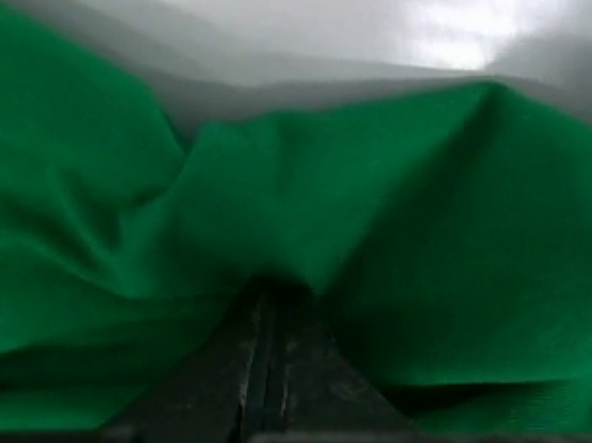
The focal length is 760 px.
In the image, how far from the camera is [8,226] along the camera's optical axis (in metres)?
0.12

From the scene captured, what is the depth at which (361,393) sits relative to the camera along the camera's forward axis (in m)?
0.09

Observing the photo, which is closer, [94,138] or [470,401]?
[94,138]

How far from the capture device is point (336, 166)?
0.382ft

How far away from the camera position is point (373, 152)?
4.55 inches

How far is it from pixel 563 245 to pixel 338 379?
0.04m

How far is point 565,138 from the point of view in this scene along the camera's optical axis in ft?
0.37

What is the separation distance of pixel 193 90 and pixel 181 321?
0.128 ft

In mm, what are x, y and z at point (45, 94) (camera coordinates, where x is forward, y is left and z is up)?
(110, 36, 18)

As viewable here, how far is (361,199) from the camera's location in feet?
0.39

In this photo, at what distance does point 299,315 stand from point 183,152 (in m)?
0.03

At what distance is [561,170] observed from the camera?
0.11m

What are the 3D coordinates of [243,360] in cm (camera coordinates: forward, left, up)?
(10.1, 0.7, -1.8)

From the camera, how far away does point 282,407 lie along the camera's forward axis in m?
0.09

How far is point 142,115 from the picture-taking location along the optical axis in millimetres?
113

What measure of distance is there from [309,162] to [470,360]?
41 mm

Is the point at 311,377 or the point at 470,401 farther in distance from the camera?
the point at 470,401

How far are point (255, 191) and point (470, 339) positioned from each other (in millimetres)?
42

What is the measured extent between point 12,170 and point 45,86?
0.046 feet

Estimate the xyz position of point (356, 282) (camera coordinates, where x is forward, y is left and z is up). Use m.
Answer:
(0.126, -0.010, -0.010)
